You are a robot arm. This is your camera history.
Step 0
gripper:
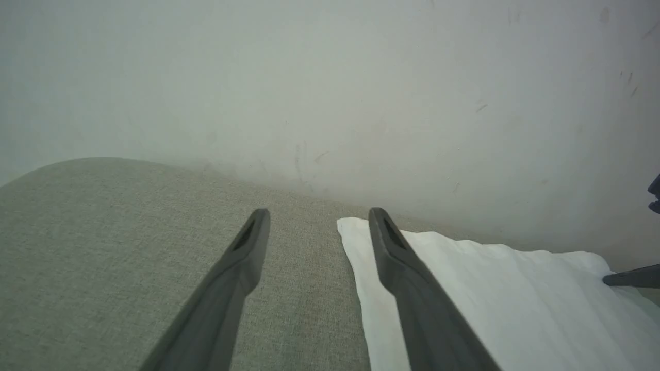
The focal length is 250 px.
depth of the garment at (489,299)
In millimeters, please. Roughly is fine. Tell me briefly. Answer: About 181 millimetres from the camera.
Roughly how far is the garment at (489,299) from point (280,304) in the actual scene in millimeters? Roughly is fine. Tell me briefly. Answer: Around 149 millimetres, point to point.
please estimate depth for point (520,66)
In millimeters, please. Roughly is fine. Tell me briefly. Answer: Estimated at 298 millimetres.
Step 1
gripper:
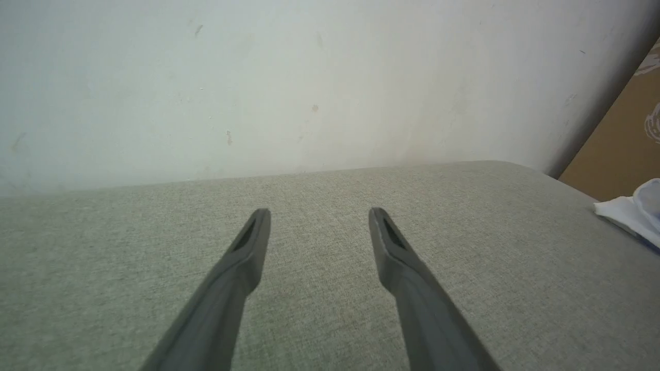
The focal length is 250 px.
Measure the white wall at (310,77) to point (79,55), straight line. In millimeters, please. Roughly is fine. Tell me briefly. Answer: 249 millimetres or so.
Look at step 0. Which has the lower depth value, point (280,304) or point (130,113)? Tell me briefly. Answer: Point (280,304) sits closer.
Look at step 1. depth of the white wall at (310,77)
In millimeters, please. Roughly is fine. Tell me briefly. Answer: Approximately 352 millimetres.
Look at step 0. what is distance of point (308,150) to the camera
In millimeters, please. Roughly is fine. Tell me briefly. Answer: Roughly 395 millimetres from the viewpoint.
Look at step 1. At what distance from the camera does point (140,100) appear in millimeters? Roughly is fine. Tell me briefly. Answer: 281 millimetres, roughly.
